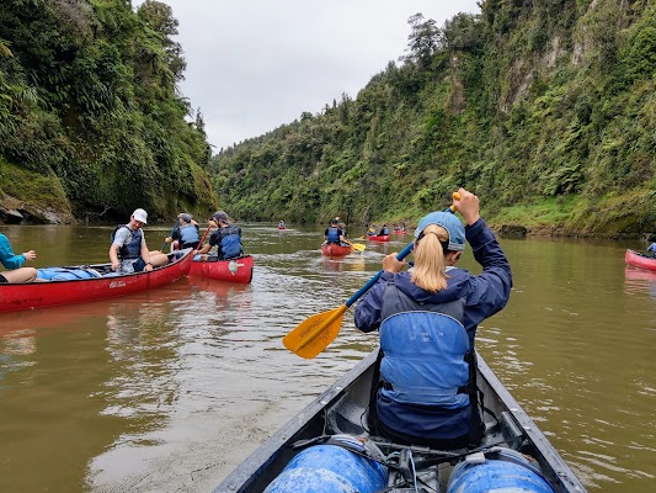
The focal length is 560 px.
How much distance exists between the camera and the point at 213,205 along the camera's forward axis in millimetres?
39704

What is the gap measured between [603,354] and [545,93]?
38.2m

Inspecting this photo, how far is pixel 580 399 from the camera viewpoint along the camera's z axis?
16.6ft

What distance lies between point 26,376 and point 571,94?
3685 cm

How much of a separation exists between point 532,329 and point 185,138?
123ft

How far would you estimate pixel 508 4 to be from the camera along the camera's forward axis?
49066 millimetres

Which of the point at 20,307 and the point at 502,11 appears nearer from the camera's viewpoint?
the point at 20,307

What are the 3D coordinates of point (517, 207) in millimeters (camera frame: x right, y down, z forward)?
(12302, -2517, 35839)

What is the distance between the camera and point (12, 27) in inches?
959

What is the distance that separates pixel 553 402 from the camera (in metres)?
4.97

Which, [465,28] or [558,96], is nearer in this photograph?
[558,96]

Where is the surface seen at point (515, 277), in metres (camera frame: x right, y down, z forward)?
(4.42, 0.74, 13.08)

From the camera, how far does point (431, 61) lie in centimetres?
5847

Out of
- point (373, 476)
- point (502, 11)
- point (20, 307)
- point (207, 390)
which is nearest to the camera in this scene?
point (373, 476)

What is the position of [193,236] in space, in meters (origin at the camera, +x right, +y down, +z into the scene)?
(-3.13, -0.25, 13.22)

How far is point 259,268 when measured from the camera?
15.3 meters

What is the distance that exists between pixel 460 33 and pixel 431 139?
1085 centimetres

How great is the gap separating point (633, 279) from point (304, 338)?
11.3 metres

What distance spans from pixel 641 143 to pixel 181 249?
23911mm

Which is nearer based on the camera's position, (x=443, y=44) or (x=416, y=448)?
(x=416, y=448)

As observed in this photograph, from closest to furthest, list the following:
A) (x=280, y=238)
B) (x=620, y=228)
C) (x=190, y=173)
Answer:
1. (x=620, y=228)
2. (x=280, y=238)
3. (x=190, y=173)

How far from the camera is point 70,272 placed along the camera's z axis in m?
8.95

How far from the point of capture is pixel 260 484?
8.60 feet
